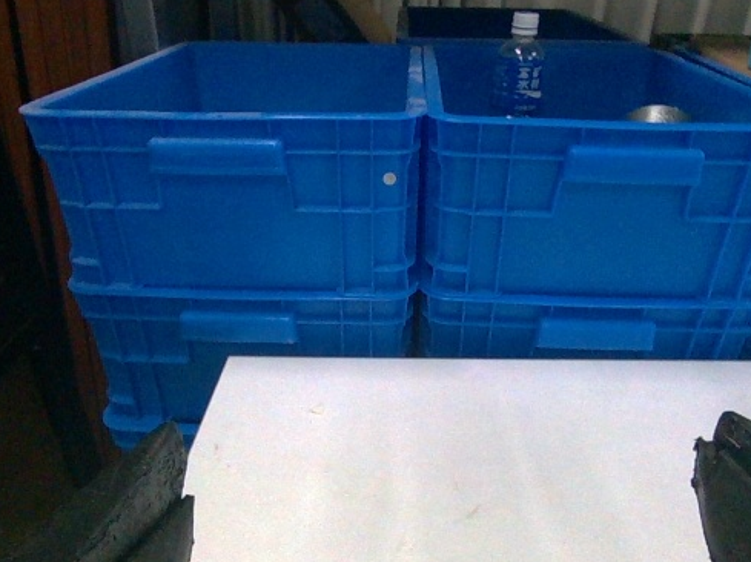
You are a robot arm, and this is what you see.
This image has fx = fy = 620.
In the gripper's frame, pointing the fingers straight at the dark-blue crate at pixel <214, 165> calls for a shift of 14.1 cm left and 7.7 cm down.
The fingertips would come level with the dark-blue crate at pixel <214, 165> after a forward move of 38.3 cm.
